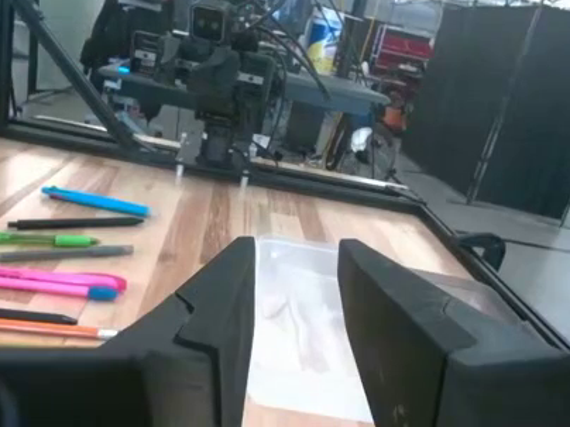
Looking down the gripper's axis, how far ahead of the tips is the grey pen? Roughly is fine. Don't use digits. Thirty-one centimetres.
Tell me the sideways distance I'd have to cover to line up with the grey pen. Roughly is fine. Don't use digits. Seventeen centimetres left.
